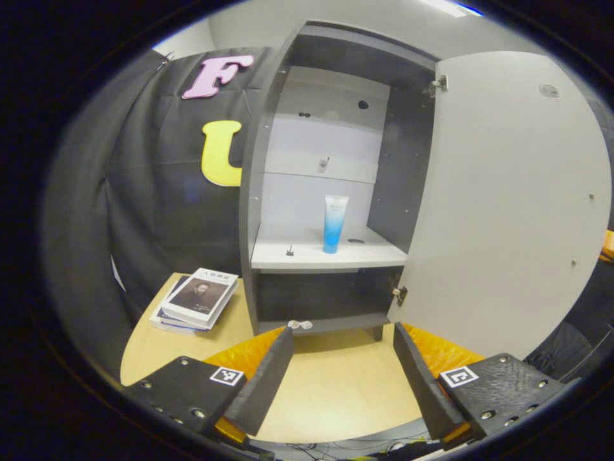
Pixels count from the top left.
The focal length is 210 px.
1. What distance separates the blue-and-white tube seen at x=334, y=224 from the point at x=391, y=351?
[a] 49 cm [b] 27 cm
[a]
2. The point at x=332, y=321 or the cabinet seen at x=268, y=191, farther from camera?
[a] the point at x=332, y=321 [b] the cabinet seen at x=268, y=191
[b]
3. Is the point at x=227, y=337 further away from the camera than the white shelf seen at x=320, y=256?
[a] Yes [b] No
[a]
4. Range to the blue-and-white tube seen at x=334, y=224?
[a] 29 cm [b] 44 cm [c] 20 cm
[b]
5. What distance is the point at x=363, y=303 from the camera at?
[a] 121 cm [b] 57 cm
[b]
